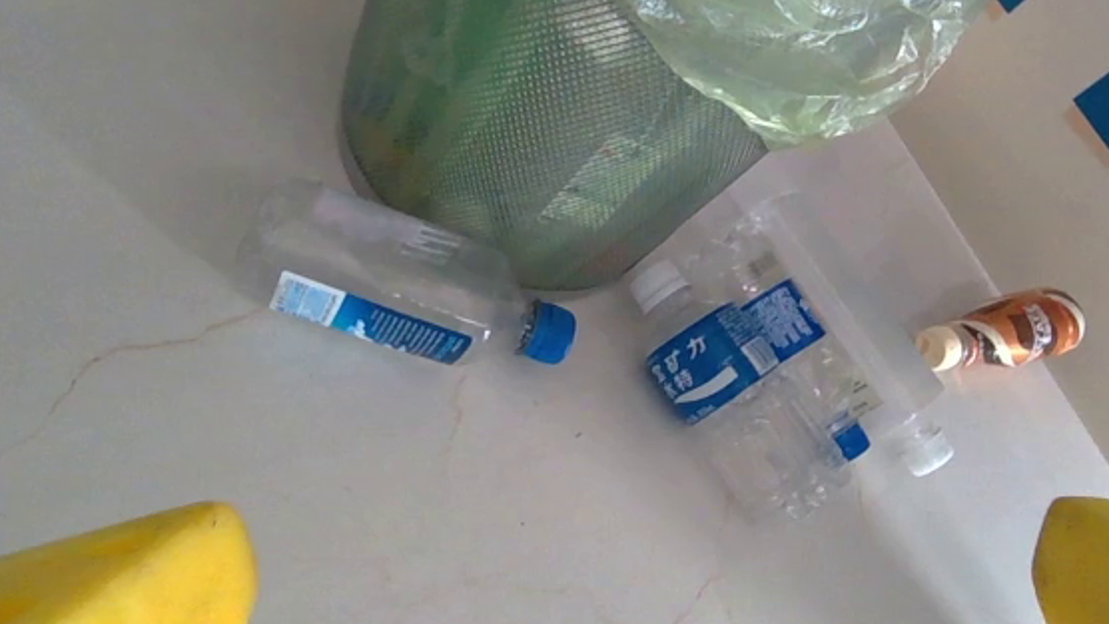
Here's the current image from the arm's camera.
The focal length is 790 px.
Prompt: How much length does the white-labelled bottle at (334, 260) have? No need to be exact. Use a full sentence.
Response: The estimate for the length of the white-labelled bottle at (334, 260) is 161 mm.

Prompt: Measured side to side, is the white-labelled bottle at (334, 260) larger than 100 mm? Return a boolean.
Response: False

